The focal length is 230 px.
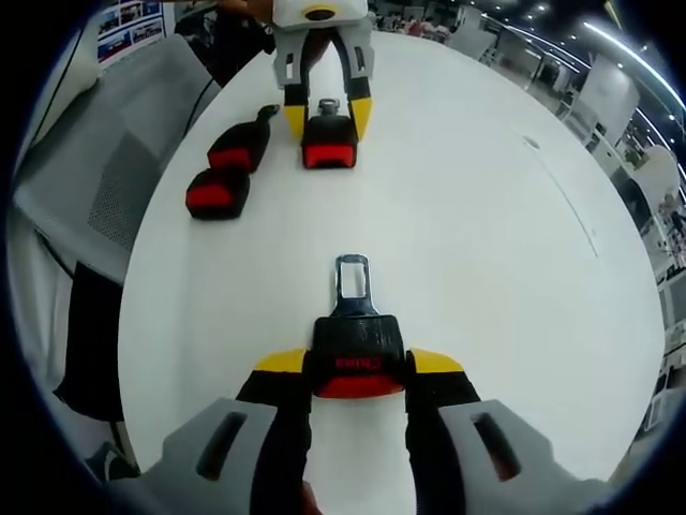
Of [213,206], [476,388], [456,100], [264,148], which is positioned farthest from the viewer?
[456,100]

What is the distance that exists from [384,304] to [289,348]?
7.0cm

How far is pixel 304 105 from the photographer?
0.18 m

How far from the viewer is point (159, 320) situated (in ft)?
0.42

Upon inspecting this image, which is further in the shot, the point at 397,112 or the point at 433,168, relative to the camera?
the point at 397,112

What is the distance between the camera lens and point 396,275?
0.16 meters

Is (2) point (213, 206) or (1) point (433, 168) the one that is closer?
(2) point (213, 206)

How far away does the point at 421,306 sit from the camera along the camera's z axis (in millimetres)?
154

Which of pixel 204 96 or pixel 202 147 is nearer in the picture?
pixel 202 147

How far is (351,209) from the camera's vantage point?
0.19 metres

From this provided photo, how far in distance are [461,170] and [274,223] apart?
0.22 metres

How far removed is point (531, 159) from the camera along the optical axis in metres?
0.29

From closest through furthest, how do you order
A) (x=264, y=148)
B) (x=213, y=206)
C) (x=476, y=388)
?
1. (x=476, y=388)
2. (x=213, y=206)
3. (x=264, y=148)

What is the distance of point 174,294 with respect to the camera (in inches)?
5.53

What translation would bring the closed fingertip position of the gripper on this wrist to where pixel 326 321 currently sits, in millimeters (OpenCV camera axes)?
(-18, -23, 6)

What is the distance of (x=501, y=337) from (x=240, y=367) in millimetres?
194

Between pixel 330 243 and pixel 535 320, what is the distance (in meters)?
0.20

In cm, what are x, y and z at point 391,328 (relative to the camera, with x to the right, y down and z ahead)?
(2.5, 4.2, 12.7)

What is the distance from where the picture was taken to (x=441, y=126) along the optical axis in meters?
0.28

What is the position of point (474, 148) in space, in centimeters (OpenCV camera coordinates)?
(18.1, -15.6, 26.6)

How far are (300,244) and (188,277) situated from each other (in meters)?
0.10

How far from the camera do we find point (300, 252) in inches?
6.59

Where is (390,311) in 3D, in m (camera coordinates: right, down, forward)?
(0.028, 0.038, 0.151)

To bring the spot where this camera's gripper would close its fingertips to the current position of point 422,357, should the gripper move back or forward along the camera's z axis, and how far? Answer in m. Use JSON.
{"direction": "back", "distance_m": 0.029}

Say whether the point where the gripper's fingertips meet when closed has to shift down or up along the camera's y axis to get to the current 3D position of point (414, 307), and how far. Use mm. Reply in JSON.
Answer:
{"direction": "up", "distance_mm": 26}

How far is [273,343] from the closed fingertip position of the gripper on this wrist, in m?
0.05

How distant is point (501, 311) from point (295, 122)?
0.843ft
